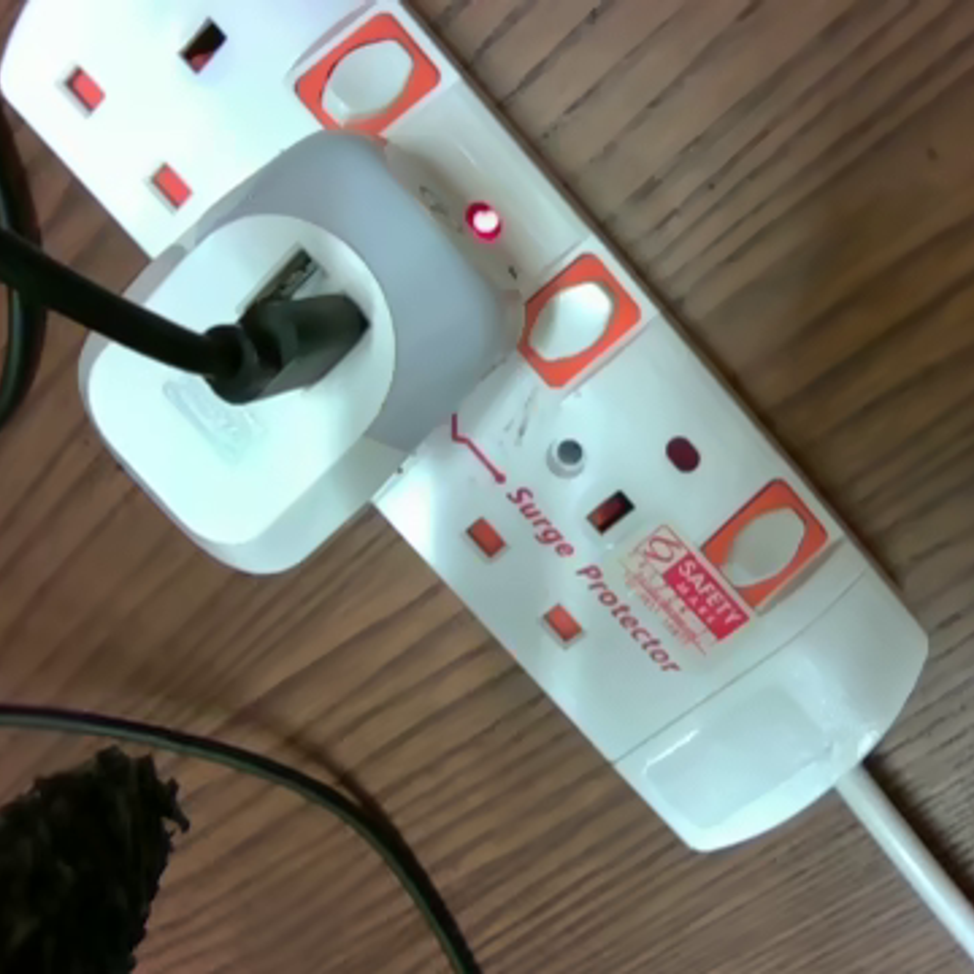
The Euclidean distance from the gripper fingertips to the socket located at x=631, y=515 is 73 mm.
The forward offset of the white adapter located at x=250, y=472 from the gripper's fingertips along the gripper's axis is 54 mm.
I need to move sideways to line up with the white adapter located at x=250, y=472, and the move is 55 mm to the left.
